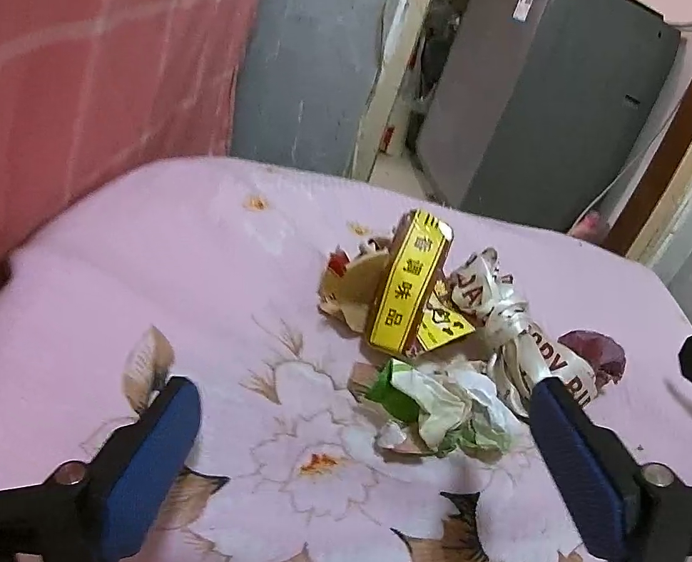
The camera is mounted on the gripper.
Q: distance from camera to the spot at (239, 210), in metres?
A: 0.225 metres
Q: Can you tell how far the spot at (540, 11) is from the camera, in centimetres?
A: 83.9 centimetres
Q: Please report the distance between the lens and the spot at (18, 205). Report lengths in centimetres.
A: 16.9 centimetres
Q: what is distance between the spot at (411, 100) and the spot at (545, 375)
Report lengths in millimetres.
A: 1535 millimetres
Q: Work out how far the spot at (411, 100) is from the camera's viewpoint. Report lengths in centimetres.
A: 152.0 centimetres
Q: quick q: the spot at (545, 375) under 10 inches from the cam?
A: Yes
